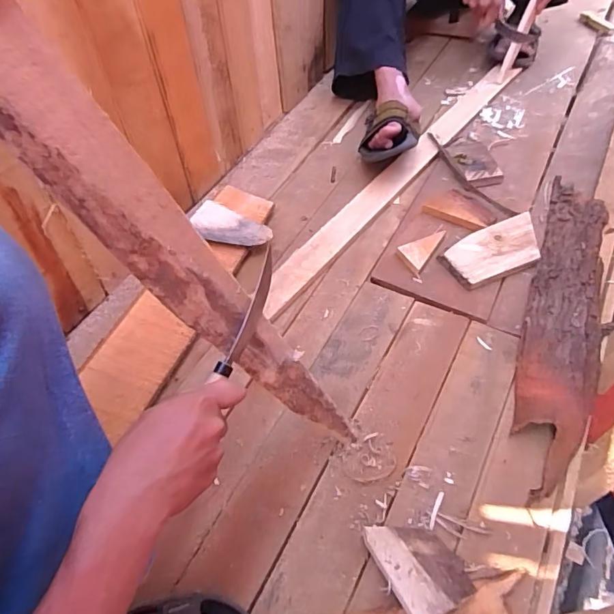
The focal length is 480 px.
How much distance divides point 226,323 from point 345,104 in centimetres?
84.3

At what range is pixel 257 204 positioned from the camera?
2.910ft

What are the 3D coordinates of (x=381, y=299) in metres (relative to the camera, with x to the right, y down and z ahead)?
(0.119, -0.011, 0.774)

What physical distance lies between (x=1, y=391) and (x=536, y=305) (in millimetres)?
677

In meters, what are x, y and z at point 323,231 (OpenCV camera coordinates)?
(0.028, -0.132, 0.845)

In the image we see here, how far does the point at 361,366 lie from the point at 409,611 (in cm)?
30.9

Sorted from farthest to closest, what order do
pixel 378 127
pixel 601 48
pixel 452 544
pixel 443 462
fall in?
pixel 601 48, pixel 378 127, pixel 443 462, pixel 452 544

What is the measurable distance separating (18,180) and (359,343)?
19.77 inches

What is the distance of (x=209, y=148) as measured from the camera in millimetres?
881

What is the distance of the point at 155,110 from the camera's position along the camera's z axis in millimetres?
736

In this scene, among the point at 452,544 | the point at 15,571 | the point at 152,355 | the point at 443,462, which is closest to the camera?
the point at 15,571

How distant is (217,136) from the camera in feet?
2.939

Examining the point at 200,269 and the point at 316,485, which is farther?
the point at 316,485

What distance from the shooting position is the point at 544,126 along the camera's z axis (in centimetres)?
103.8

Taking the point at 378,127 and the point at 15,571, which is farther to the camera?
the point at 378,127

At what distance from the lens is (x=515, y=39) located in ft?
3.477

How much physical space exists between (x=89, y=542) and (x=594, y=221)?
0.860m

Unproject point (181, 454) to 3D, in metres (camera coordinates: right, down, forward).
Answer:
(-0.094, 0.111, 0.364)

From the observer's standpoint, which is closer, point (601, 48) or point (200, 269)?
point (200, 269)

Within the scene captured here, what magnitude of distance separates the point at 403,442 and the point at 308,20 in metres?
0.897

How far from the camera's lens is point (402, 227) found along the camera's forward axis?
2.841 ft

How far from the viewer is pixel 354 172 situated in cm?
95.5

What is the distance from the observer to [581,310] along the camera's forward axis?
2.275 feet
